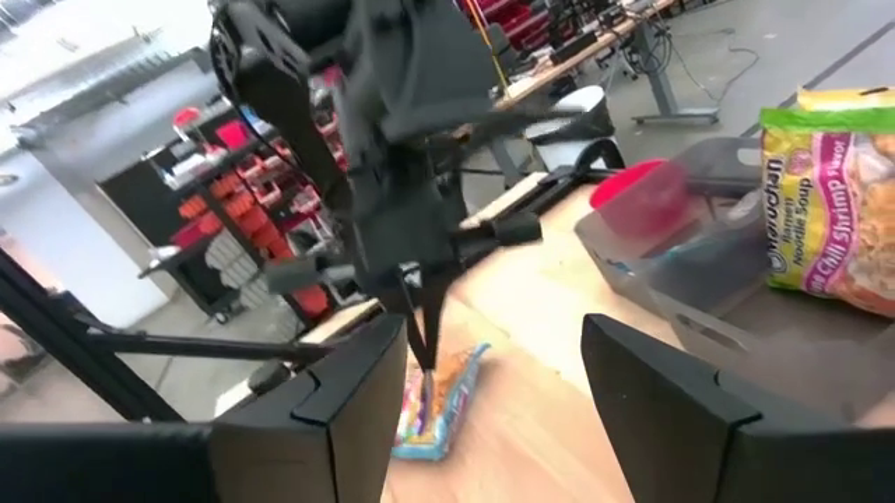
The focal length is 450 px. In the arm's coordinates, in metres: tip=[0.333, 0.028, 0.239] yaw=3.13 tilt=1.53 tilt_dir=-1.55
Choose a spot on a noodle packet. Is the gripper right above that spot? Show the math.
Noodle packet: at (828, 148)
Spot straight below the gripper: below the image
Offset right in the image ≈ 0.210 m
Offset up in the image ≈ 0.213 m
Image right, in the arm's axes = (cos(yaw), sin(yaw)) = (cos(3.13), sin(3.13)) = (-1.000, 0.012)
Image up, in the arm's axes = (-sin(yaw), cos(yaw)) = (-0.012, -1.000)
Move = offset right × image right + offset up × image up = 0.210 × (-1.000, 0.012) + 0.213 × (-0.012, -1.000) = (-0.213, -0.210) m
New position = tip + move = (0.333, 0.028) + (-0.213, -0.210) = (0.120, -0.182) m
Distance to move = √((-0.213)² + (-0.210)²) = 0.299 m
Lined up (within 0.02 m)? 0.299 ≥ 0.02, so no
